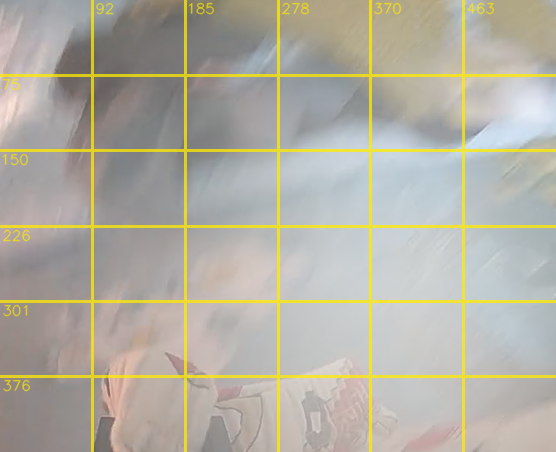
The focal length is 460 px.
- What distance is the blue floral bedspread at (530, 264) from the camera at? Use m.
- 0.279 metres
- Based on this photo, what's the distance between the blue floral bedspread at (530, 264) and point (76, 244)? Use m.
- 0.434 metres
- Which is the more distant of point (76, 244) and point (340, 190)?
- point (76, 244)
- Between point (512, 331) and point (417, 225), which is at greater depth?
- point (417, 225)
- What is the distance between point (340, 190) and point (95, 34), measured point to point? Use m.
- 0.248 metres
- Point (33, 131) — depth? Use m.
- 0.656 metres
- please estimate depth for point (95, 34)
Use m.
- 0.347 metres
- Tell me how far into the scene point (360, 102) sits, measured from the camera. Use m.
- 0.375 metres
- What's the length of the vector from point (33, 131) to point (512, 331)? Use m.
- 0.706 metres
